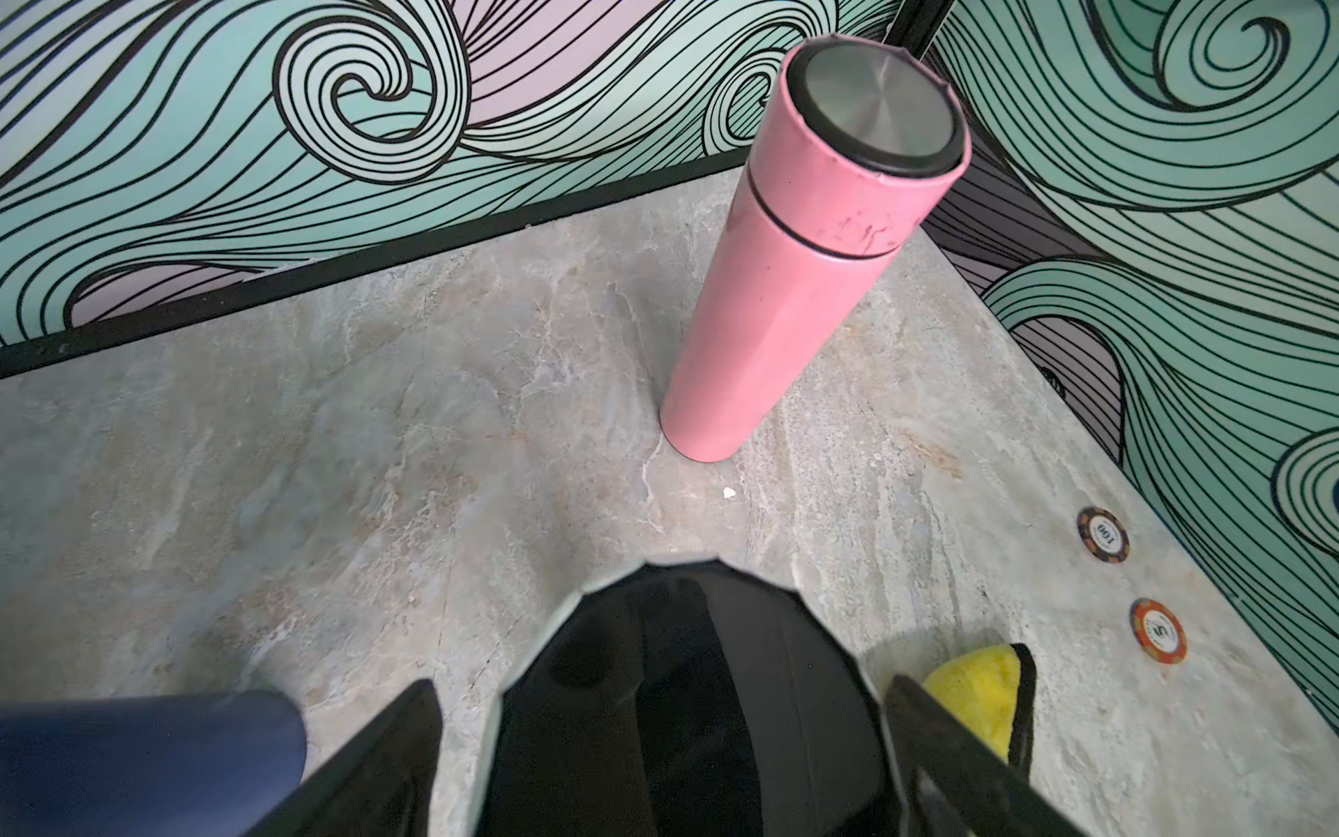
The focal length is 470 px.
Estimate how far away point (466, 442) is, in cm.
30.8
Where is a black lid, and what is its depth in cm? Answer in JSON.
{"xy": [867, 97], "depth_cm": 13.9}
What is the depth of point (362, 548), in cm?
27.5
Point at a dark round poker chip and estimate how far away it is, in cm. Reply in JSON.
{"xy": [1104, 536], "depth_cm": 36.0}
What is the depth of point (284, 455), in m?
0.29
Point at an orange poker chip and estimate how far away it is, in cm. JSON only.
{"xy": [1160, 635], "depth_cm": 33.7}
